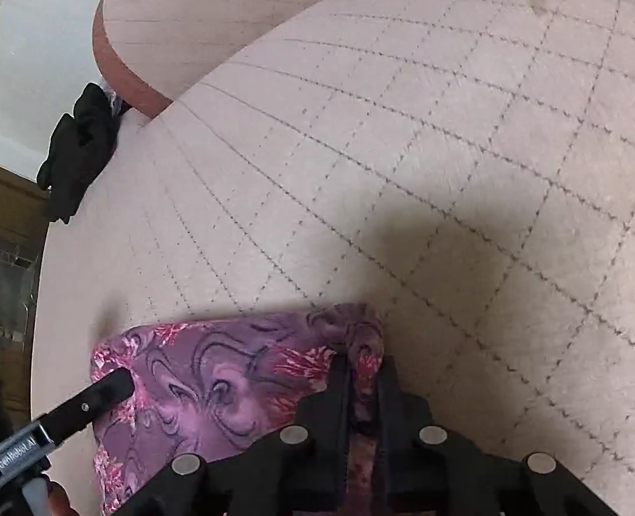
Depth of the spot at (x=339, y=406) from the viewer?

8.4 cm

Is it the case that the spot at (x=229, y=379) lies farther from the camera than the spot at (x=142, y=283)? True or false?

false

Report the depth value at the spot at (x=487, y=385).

10.1 cm

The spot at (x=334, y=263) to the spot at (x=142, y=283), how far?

18.5 cm

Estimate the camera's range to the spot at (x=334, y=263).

15.5 cm

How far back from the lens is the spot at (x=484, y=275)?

11.4 cm

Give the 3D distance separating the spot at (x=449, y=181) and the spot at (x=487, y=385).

8.2 cm

